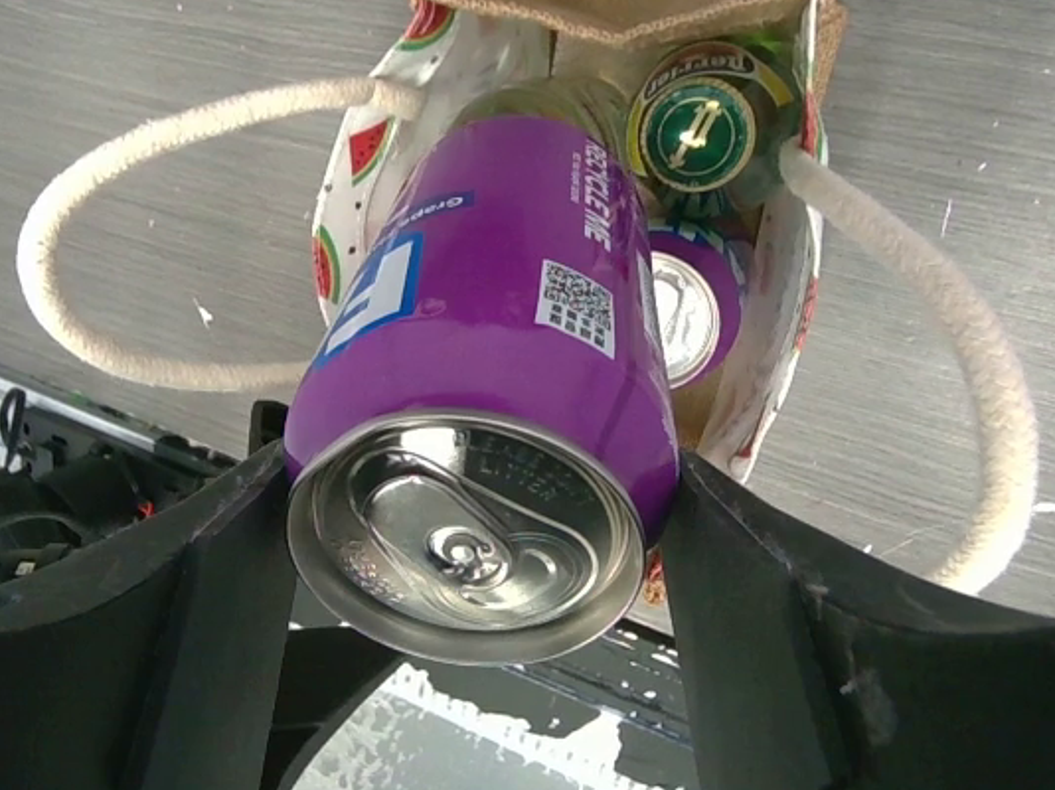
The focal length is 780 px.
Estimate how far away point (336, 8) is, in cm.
41.7
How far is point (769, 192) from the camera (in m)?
0.273
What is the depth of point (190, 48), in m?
0.459
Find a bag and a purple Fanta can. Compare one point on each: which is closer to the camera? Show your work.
Bag: pixel (390, 125), depth ≈ 29.0 cm
Purple Fanta can: pixel (483, 445), depth ≈ 10.5 cm
Comparison: 10.5 < 29.0
Closer: purple Fanta can
